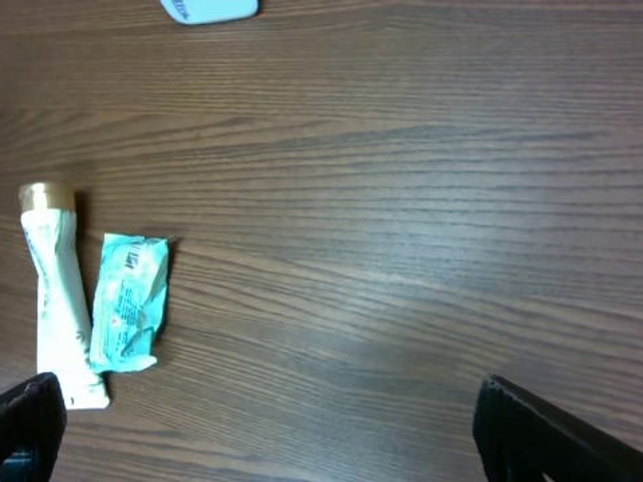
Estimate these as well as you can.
**To tow the cream tube toward the nearer side edge of the picture, do you pull it right?**
No

**Should the operator aim the camera further right or left to frame the cream tube in the middle?**
Left

**Is the claim 'the green packet seen at (134, 255) is not on the left side of the photo' correct?**
No

